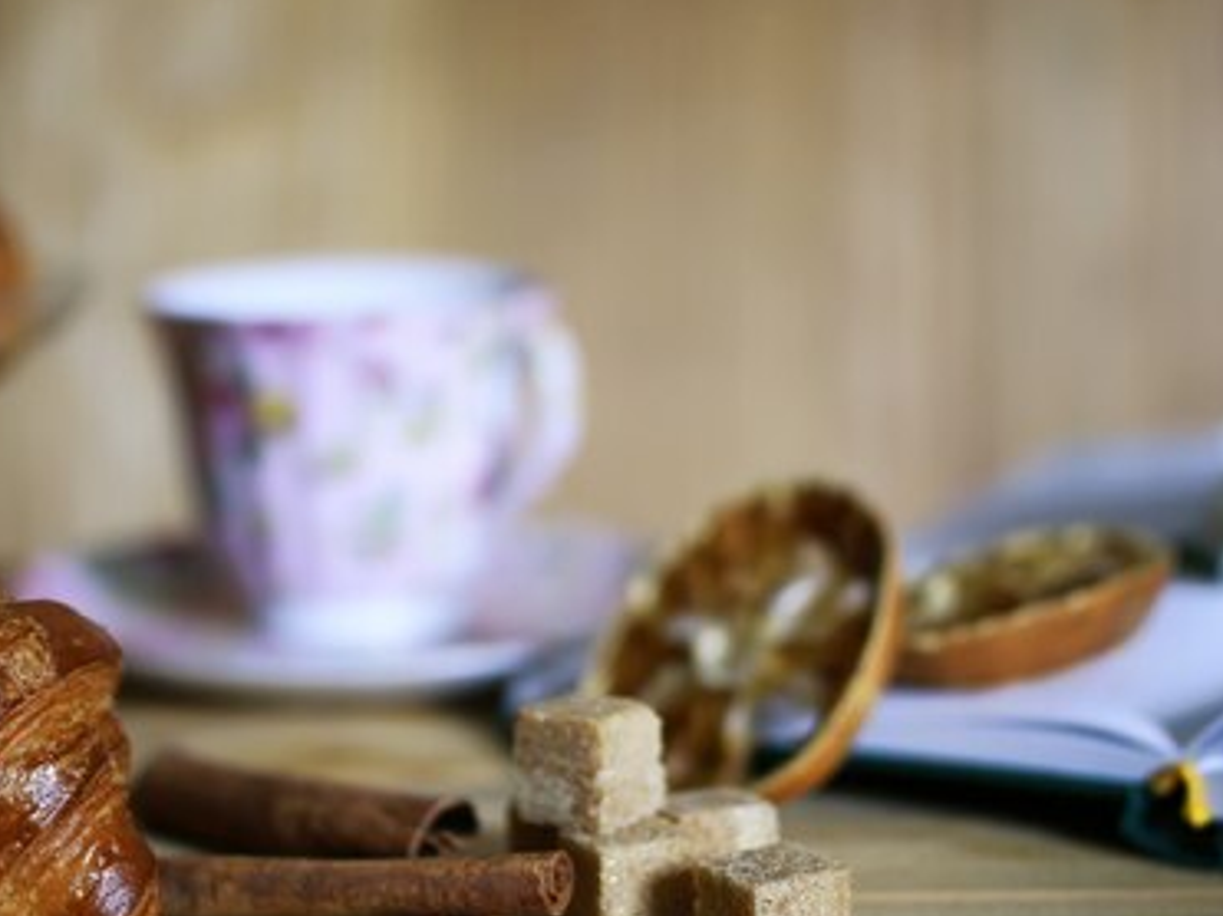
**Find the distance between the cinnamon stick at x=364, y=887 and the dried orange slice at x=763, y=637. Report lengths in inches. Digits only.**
4.8

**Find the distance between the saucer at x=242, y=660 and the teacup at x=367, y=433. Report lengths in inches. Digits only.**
2.1

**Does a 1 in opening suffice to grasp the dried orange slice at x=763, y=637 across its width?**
no

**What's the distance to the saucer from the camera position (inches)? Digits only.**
28.9

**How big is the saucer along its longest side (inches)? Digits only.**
5.1

